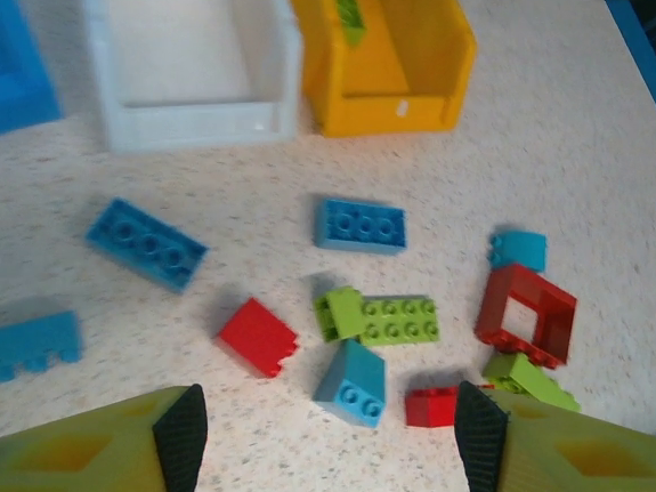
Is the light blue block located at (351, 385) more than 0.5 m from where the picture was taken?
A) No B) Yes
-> A
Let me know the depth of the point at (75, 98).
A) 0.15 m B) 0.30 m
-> B
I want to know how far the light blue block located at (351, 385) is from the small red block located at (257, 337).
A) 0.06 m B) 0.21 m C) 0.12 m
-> A
